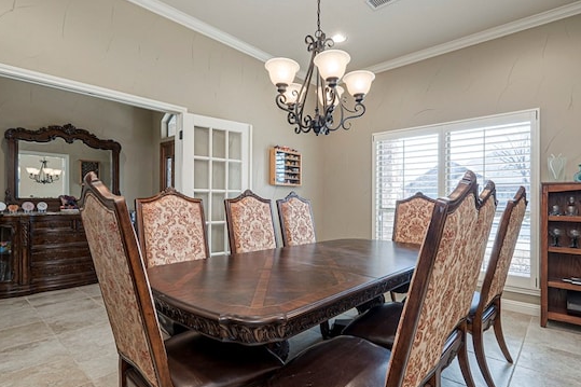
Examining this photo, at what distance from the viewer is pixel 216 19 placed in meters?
3.26

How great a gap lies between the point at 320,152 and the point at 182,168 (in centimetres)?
224

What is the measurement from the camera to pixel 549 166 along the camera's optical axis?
2.90 m

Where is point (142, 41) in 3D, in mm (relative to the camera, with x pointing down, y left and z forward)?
(-1393, 1346, 2983)

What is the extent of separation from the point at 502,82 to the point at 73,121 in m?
5.75

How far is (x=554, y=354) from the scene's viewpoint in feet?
7.35

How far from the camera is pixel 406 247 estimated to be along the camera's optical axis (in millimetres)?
2476

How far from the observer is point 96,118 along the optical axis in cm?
519

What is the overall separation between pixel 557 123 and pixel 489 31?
3.92 ft

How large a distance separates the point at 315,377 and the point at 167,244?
1.40 meters

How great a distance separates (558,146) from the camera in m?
2.91

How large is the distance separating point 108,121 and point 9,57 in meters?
3.17

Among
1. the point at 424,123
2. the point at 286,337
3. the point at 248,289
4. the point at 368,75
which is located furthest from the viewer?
the point at 424,123

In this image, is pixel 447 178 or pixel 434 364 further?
pixel 447 178

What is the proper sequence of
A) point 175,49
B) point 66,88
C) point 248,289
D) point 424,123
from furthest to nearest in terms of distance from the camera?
1. point 424,123
2. point 175,49
3. point 66,88
4. point 248,289

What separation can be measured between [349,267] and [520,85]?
290 centimetres

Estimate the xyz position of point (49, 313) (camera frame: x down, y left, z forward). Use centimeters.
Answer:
(121, 243, 335)

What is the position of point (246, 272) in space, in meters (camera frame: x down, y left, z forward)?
(0.40, 0.22, 1.62)

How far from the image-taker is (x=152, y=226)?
2.10 m

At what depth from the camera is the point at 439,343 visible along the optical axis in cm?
106

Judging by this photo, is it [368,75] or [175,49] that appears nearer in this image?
[368,75]

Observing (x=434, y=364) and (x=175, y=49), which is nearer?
(x=434, y=364)

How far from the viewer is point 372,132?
4.31 meters
